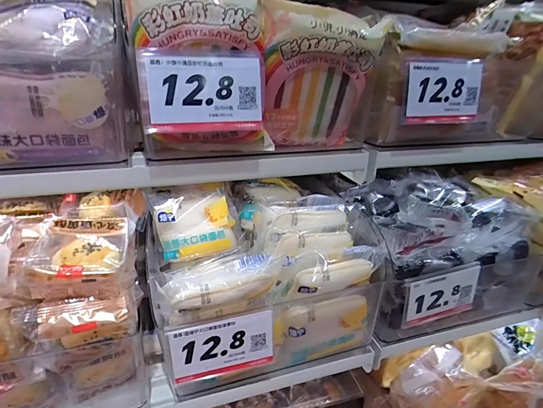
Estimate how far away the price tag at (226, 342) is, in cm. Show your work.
Edges: (170, 358), (272, 336)
True size ≈ 9.9 cm
Size in the image = √((272 - 170)² + (358 - 336)²) = 104 px
Focal length ≈ 340 px
Distance = focal length · true size / size in the image = 340 · 9.9 / 104 = 32.4 cm
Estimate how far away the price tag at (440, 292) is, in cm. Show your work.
Edges: (401, 328), (480, 266)
True size ≈ 11.7 cm
Size in the image = √((480 - 401)² + (328 - 266)²) = 100 px
Distance = focal length · true size / size in the image = 340 · 11.7 / 100 = 39.8 cm
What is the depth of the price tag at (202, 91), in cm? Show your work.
Edges: (147, 91), (263, 91)
True size ≈ 10.0 cm
Size in the image = 263 - 147 = 116 px
Distance = focal length · true size / size in the image = 340 · 10.0 / 116 = 29.3 cm
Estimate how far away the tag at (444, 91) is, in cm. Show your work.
Edges: (406, 91), (480, 91)
True size ≈ 7.9 cm
Size in the image = 480 - 406 = 74 px
Distance = focal length · true size / size in the image = 340 · 7.9 / 74 = 36.3 cm
